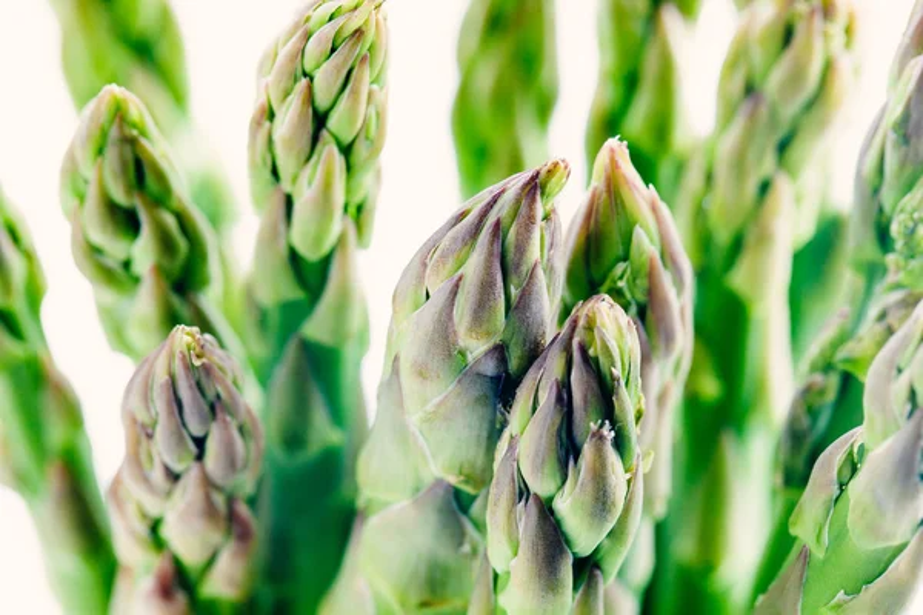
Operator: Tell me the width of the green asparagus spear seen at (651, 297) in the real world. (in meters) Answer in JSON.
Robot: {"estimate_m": 0.015}
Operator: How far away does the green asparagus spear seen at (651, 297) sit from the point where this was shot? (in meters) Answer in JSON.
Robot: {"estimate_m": 0.222}
